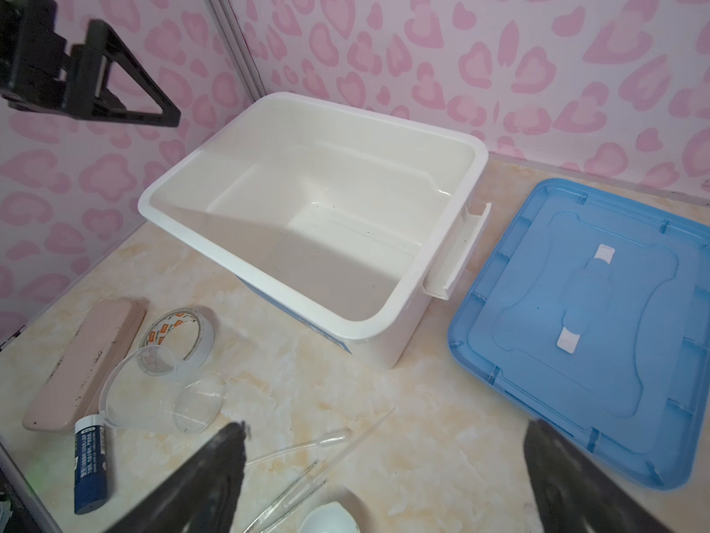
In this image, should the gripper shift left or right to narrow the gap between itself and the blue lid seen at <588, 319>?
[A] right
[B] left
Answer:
[A]
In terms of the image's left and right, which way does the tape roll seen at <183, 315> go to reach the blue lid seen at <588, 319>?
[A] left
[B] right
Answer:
[B]
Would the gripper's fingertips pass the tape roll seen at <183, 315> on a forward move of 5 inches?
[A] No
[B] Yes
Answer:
[A]
